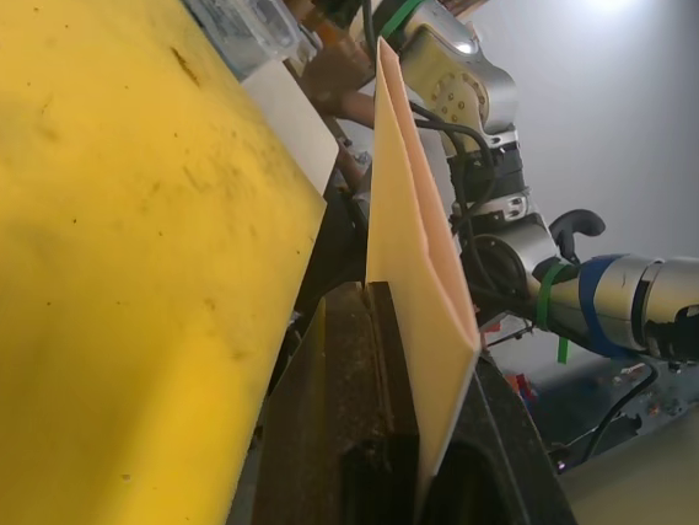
Point (294, 214) appears at a camera distance of 0.383 meters.
Point (490, 208) appears at a camera distance of 0.402 meters.
Point (279, 164) appears at a camera distance of 0.406 meters.
Point (243, 52) appears at a camera distance of 0.419 meters.
Point (200, 111) appears at a camera distance of 0.327 meters.
Point (292, 33) appears at a camera distance of 0.474 meters.
